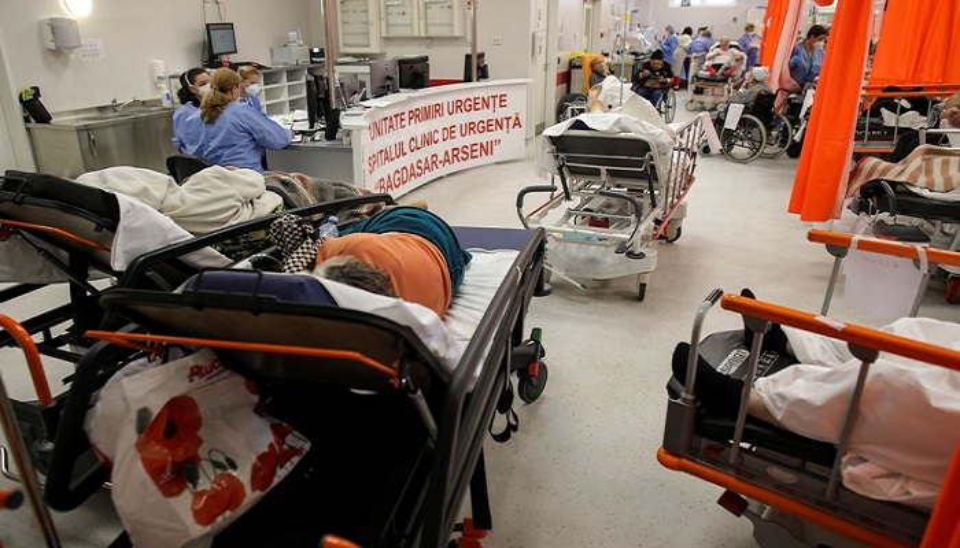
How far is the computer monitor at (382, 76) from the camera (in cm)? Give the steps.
Edges: (382, 59), (382, 96)
Physical size: about 33.1 cm
Size in pixels = 96 - 59 = 37 px
Focal length: about 610 px
Distance = focal length * physical size / size in pixels = 610 * 33.1 / 37 = 545.7 cm
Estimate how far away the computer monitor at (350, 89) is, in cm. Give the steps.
Edges: (350, 73), (350, 107)
Physical size: about 29.9 cm
Size in pixels = 107 - 73 = 34 px
Distance = focal length * physical size / size in pixels = 610 * 29.9 / 34 = 536.4 cm
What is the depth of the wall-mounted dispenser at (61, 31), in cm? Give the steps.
Edges: (41, 33), (80, 33)
Physical size: about 31.2 cm
Size in pixels = 80 - 41 = 39 px
Distance = focal length * physical size / size in pixels = 610 * 31.2 / 39 = 488.0 cm
